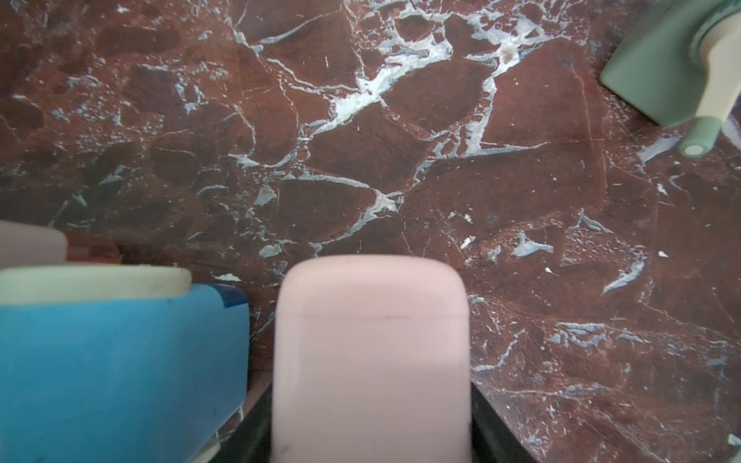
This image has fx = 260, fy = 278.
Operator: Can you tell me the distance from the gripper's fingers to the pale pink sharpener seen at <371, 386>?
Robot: 3.3 centimeters
